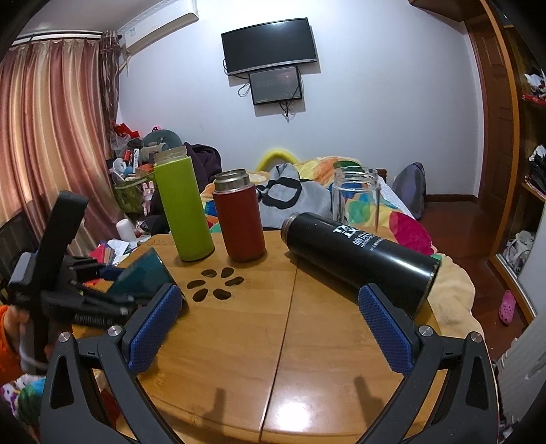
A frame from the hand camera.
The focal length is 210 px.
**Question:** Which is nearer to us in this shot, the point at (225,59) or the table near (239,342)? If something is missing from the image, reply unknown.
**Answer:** the table near (239,342)

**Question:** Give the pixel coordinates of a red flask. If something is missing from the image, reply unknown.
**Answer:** (240,218)

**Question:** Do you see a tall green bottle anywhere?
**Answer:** yes

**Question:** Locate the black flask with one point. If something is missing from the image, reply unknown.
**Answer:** (358,256)

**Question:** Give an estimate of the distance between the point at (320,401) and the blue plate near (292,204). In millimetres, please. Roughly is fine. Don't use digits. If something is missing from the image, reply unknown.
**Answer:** unknown

